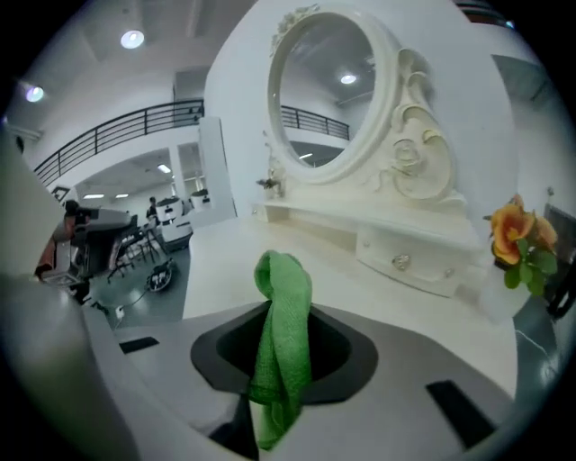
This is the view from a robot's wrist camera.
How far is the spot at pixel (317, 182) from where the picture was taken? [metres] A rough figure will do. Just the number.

0.39

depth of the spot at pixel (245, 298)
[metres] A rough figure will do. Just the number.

0.18

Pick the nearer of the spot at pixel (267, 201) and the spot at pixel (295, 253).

spot at pixel (295, 253)

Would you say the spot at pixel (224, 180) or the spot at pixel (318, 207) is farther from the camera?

spot at pixel (224, 180)

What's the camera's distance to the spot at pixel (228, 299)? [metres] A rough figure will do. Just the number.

0.18

